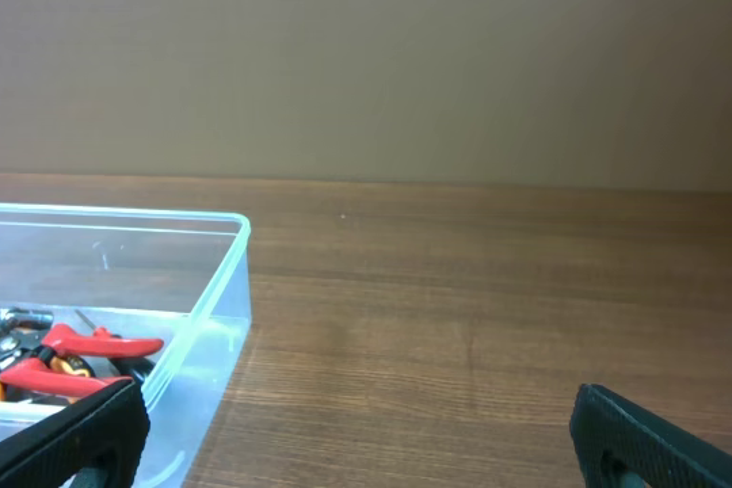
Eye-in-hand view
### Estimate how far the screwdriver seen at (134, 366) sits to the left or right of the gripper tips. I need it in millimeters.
For the screwdriver seen at (134, 366): 155 mm to the left.

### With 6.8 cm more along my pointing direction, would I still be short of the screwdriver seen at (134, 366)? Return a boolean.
true

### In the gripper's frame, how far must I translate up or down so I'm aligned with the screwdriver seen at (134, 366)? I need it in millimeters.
The up/down move of the end effector in its own frame that lines it up with the screwdriver seen at (134, 366) is 129 mm down.

